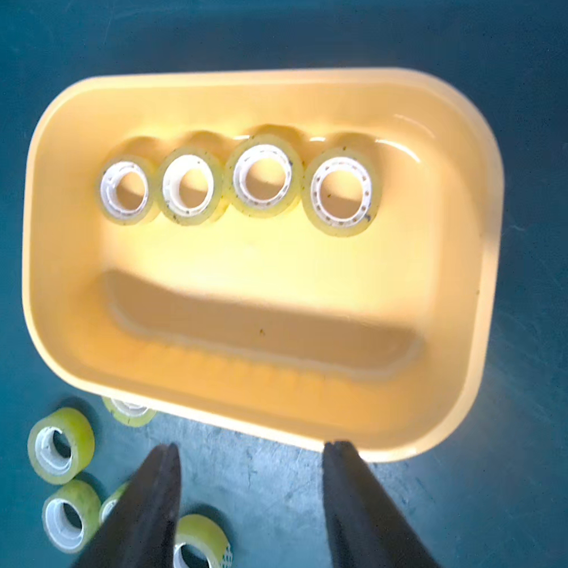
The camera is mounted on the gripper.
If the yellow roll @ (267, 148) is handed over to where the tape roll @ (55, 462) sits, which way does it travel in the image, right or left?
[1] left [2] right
1

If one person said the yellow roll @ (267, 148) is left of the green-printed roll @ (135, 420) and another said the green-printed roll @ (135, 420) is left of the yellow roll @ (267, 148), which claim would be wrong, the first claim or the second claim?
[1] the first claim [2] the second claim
1

